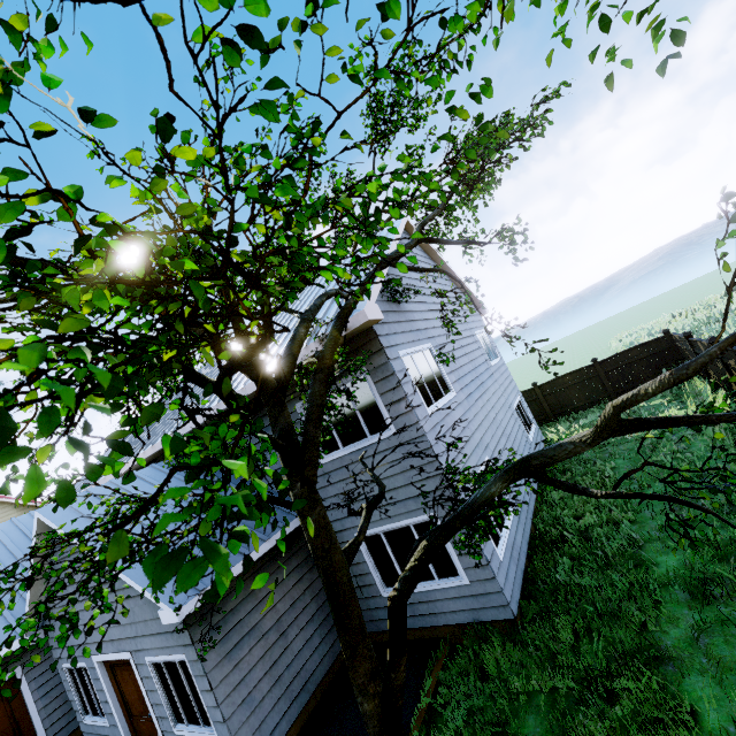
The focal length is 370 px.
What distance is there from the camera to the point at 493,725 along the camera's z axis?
500 centimetres

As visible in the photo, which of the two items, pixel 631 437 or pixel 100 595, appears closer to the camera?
pixel 100 595

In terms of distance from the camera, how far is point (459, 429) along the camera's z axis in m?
8.07

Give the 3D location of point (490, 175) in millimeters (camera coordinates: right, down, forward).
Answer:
(1606, -2525, 4824)

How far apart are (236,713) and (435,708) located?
3.17 m

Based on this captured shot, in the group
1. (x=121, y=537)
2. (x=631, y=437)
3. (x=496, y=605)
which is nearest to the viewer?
(x=121, y=537)

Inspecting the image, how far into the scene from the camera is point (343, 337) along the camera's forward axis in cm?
666

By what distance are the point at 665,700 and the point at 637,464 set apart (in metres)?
6.94

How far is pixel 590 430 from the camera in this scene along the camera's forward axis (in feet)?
7.09

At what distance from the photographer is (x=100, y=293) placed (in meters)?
1.21

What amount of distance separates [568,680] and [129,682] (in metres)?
8.03

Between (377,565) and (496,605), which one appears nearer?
(496,605)

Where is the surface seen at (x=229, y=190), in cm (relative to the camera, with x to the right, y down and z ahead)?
(-45, -58, 121)

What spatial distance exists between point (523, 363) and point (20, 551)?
57.4 meters

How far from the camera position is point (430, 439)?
22.1 ft

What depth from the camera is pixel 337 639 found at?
7867mm

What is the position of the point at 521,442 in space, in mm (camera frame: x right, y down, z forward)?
(4964, 2398, 11898)

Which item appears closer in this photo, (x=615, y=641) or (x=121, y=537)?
(x=121, y=537)

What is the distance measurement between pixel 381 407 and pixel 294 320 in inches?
164

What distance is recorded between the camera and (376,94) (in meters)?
21.2

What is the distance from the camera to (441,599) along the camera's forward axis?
7.03 meters

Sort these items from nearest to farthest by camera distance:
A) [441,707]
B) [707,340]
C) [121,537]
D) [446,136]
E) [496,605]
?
[121,537]
[446,136]
[441,707]
[496,605]
[707,340]

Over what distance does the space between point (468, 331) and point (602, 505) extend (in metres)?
6.32
